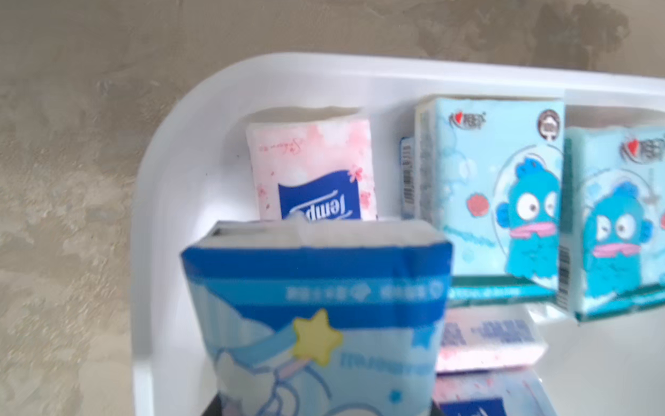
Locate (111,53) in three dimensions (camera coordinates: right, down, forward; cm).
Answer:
(-9.3, -6.1, 14.8)

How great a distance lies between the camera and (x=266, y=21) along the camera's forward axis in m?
0.159

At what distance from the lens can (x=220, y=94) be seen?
0.331 ft

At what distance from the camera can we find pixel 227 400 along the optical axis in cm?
6.8

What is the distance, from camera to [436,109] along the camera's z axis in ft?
0.430

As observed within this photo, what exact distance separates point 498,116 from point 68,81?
17.1 centimetres

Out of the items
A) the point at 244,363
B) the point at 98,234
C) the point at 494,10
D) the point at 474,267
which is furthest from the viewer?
the point at 494,10

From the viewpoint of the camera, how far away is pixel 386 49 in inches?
6.76

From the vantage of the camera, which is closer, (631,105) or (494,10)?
(631,105)

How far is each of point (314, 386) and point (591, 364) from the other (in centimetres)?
22.2

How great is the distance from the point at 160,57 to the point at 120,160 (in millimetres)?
45

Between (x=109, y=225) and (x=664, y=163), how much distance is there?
0.751 ft

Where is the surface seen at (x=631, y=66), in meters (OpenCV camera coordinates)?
(0.164, -0.073, 0.201)

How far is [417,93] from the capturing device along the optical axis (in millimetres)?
122

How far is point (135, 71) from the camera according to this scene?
0.150m

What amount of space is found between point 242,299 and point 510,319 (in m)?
0.135

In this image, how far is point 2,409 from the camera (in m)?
0.154

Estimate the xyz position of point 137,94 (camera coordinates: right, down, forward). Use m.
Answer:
(-0.083, -0.045, 0.152)

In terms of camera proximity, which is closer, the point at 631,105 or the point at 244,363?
the point at 244,363

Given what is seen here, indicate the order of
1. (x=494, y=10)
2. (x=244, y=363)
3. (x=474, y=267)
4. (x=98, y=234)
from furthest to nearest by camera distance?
1. (x=494, y=10)
2. (x=98, y=234)
3. (x=474, y=267)
4. (x=244, y=363)

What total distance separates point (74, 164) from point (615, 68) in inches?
10.79

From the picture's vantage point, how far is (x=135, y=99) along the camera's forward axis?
0.497 feet
